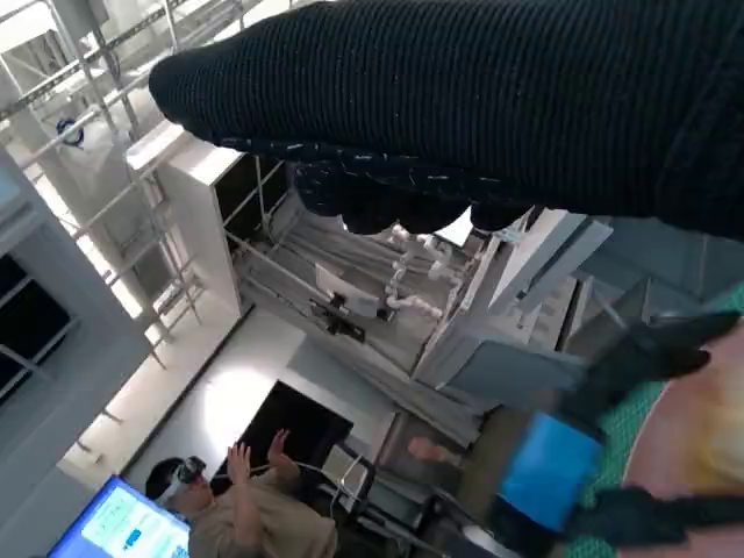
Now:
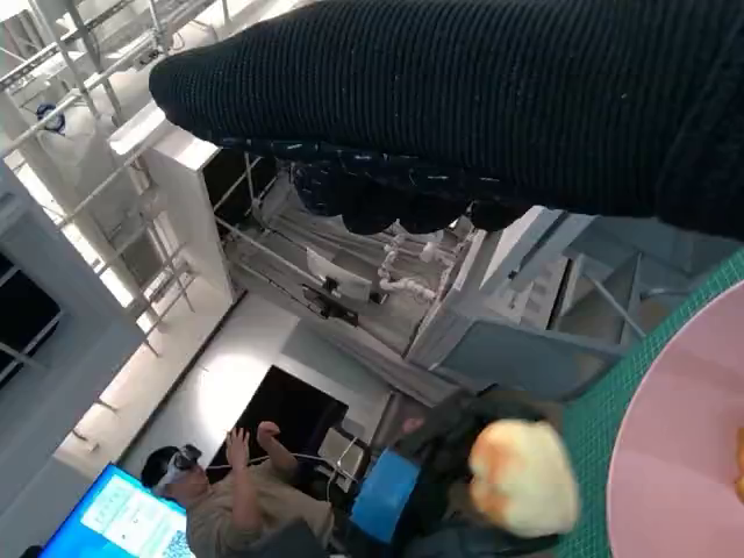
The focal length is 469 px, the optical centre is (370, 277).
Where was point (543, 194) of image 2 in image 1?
on the gripper
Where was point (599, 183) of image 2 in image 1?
on the gripper
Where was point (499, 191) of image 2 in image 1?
on the gripper
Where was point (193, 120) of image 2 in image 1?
on the gripper
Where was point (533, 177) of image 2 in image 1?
on the gripper
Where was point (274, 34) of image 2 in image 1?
on the gripper
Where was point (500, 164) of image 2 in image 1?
on the gripper
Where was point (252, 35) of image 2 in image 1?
on the gripper
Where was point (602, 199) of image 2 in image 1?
on the gripper
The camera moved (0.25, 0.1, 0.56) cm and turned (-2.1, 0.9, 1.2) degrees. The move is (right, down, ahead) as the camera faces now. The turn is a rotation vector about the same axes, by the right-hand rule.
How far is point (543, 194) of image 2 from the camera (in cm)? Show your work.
Match in image 1: it moves with the camera, so can't triangulate
Depth by eye ≈ 7.4 cm
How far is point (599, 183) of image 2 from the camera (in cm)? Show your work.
Match in image 1: it moves with the camera, so can't triangulate
Depth by eye ≈ 6.9 cm
